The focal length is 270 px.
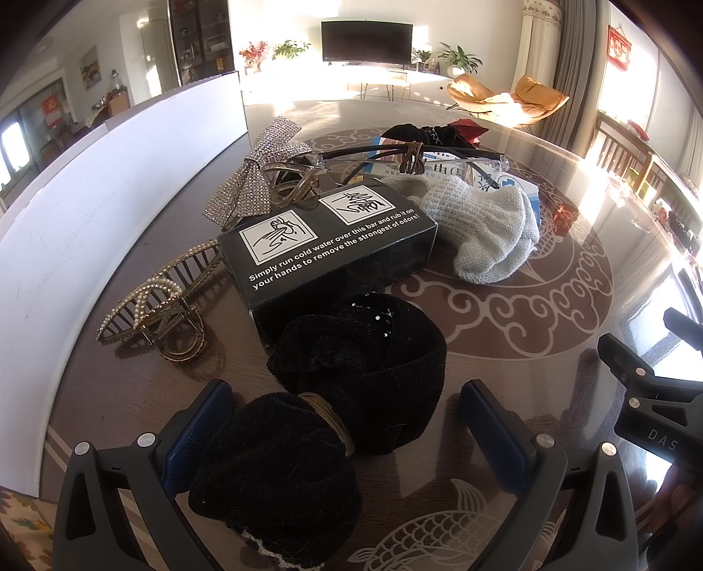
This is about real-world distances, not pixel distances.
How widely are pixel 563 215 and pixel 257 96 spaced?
315.5cm

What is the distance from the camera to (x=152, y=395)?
0.364ft

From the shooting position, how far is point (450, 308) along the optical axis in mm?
137

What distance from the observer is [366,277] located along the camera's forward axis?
125 millimetres

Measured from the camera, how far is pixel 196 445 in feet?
0.24

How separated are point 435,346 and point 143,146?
0.27 metres

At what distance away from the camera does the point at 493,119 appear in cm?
131.9

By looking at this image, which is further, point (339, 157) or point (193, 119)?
point (193, 119)

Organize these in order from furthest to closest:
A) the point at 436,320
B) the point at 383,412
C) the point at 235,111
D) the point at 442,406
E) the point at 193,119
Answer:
the point at 235,111, the point at 193,119, the point at 436,320, the point at 442,406, the point at 383,412

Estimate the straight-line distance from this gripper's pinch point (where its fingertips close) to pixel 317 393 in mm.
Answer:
47

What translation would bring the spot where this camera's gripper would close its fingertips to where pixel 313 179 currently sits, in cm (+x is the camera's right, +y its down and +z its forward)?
(-1.8, -11.1, 2.2)

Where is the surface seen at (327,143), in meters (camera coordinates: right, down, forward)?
(-0.018, -0.181, 0.266)

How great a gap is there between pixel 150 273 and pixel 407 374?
0.600ft

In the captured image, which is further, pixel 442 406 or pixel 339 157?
pixel 339 157

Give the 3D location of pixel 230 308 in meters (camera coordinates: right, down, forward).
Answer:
(-0.063, 0.002, 0.140)

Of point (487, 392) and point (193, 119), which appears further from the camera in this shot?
point (193, 119)

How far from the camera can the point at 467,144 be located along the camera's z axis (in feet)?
0.70

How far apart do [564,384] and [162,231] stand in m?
0.31

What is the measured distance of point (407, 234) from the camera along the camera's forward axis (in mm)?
121

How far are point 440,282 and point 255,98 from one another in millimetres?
3195

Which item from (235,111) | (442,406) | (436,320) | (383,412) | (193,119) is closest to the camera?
(383,412)

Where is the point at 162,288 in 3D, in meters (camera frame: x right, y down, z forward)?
(-0.094, -0.008, 0.119)

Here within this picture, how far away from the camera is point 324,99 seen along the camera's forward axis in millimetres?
426

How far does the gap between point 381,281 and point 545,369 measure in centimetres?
10.4

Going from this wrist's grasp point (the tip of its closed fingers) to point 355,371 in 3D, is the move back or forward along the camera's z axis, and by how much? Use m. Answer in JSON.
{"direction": "back", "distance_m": 0.045}

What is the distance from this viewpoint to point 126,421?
101mm

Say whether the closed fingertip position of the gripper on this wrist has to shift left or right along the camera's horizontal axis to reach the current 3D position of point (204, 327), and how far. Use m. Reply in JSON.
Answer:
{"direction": "left", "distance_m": 0.075}
